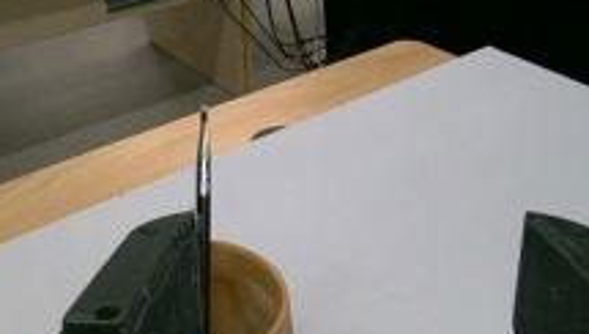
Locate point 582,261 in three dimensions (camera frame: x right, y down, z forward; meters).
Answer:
(0.041, 0.014, 0.084)

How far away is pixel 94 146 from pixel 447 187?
136.1 centimetres

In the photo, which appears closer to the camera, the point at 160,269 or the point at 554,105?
the point at 160,269

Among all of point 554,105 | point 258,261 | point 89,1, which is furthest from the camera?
point 89,1

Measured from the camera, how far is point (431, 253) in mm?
352

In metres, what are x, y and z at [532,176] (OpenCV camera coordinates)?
(0.168, 0.007, 0.417)

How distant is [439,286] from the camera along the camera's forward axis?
12.95 inches

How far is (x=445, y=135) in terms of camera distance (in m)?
0.46

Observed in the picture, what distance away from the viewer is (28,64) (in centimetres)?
203.7

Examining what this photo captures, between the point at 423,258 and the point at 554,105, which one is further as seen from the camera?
the point at 554,105

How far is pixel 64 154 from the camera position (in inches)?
61.92

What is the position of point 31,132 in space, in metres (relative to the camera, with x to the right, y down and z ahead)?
(-0.728, -0.093, 1.663)

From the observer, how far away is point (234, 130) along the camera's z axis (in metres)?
0.51

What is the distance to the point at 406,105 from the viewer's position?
0.50m

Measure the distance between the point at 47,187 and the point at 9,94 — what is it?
1594 millimetres

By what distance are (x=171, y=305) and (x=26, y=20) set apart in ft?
4.72

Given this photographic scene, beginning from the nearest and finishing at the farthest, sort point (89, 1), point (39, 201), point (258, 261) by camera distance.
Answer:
point (258, 261) < point (39, 201) < point (89, 1)

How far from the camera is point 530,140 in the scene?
0.46 m

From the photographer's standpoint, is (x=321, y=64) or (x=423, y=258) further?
(x=321, y=64)

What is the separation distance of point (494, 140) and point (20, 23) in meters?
1.21

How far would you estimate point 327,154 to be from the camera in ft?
1.45

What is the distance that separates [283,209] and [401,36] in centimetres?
128.7

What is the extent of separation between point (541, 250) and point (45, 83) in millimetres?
2017
